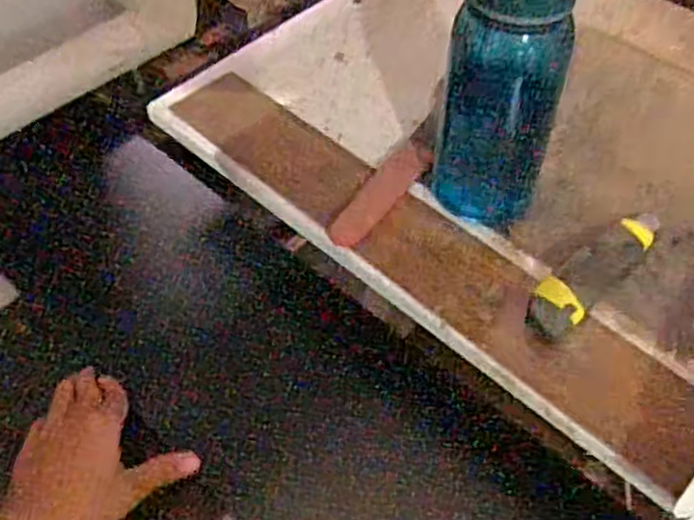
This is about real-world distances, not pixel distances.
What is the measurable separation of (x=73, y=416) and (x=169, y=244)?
7.38 inches

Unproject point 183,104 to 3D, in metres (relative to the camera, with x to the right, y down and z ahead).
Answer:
(-0.159, -0.151, 0.708)

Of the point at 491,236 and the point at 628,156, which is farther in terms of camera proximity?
the point at 628,156

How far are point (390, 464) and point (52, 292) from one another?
1.165ft

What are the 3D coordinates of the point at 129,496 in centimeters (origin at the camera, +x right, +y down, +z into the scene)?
(-16.0, 17.4, 53.5)

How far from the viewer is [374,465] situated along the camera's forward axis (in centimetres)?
60.0

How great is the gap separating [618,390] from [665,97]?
1.108 feet

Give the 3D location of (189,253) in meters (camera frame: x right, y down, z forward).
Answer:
(-0.149, -0.006, 0.689)

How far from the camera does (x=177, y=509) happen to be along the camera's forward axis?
0.560m

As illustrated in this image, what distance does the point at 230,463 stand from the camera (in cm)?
59.1

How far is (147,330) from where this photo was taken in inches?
25.81

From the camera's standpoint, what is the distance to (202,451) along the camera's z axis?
58.9cm

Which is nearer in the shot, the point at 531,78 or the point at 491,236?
the point at 531,78

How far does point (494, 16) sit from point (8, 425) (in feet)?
1.604

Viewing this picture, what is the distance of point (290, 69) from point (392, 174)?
0.579 feet

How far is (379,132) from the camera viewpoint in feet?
2.237

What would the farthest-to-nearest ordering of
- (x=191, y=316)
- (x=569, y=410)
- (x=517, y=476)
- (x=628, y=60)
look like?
(x=628, y=60), (x=191, y=316), (x=517, y=476), (x=569, y=410)

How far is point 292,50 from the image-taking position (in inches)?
29.21

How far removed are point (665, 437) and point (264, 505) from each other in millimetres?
305

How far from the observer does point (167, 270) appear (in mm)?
683

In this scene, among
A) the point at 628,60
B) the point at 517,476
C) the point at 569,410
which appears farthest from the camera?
the point at 628,60

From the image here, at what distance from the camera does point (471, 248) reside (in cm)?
58.8

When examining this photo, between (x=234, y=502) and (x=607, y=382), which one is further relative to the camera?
(x=234, y=502)
